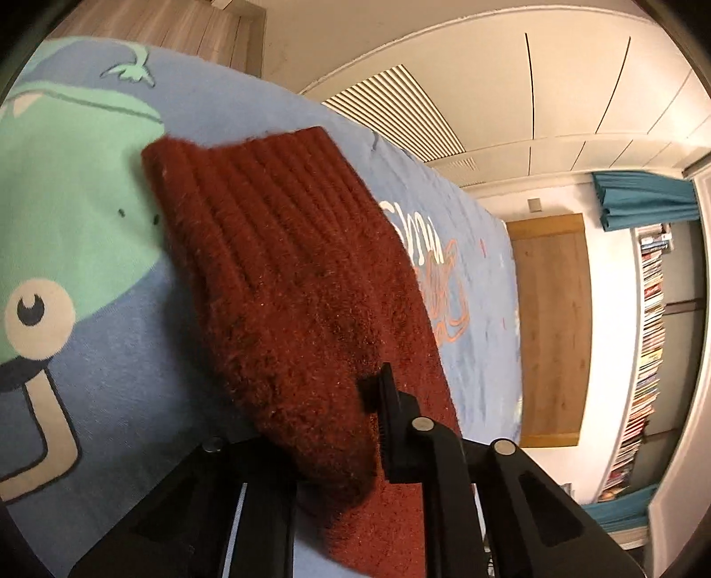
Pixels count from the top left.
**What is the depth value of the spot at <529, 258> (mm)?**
1521 mm.

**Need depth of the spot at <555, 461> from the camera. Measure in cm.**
Roughly 150 cm.

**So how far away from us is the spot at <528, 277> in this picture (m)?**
Roughly 1.54 m.

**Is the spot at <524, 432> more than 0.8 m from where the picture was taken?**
Yes.

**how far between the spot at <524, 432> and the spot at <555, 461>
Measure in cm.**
Best guess: 50 cm.

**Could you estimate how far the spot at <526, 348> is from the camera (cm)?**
Somewhere near 160 cm.

